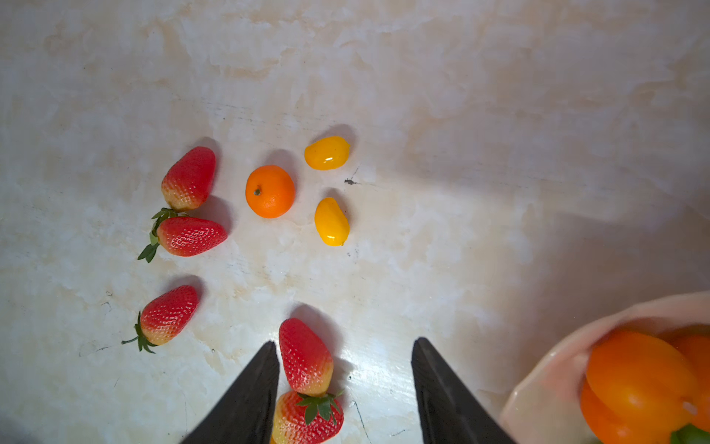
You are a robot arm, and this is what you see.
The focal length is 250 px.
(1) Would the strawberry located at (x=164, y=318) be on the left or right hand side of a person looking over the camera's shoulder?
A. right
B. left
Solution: B. left
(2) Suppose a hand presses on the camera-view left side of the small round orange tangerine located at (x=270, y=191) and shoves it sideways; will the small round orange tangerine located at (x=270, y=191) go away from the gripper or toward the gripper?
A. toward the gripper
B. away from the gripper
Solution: A. toward the gripper
